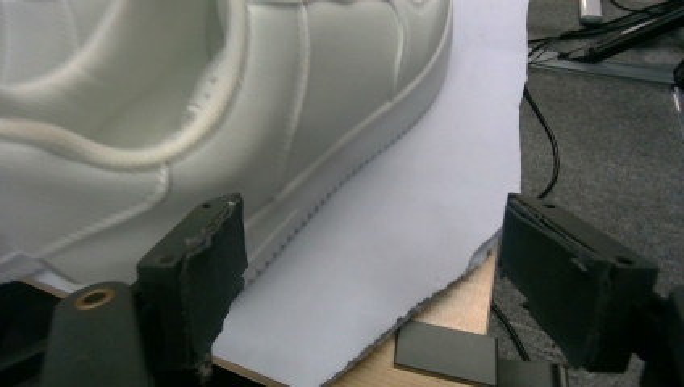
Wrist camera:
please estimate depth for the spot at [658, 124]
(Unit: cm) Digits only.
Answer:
99.6
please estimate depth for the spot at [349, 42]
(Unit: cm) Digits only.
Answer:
14.4
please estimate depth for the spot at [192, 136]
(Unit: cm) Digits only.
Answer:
11.0
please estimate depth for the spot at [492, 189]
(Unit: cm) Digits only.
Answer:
18.2
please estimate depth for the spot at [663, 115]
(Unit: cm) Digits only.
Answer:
101.5
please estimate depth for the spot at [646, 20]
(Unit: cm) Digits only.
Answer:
109.9
